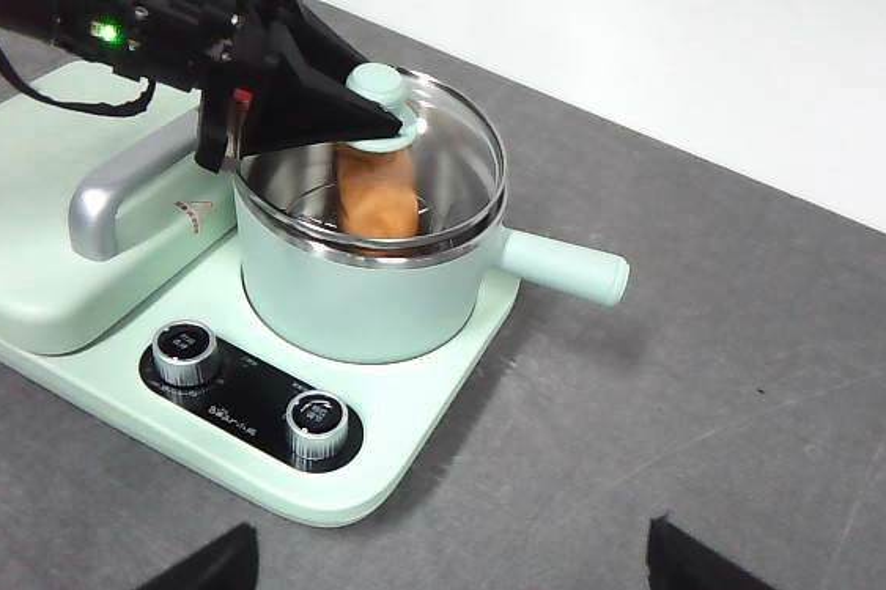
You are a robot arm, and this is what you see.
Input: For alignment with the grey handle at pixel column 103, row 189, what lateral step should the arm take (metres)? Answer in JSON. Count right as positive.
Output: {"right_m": -0.184}
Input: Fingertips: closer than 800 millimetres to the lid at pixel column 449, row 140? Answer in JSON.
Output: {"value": true}
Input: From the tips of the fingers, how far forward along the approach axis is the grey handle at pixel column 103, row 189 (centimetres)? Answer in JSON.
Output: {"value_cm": 28.3}
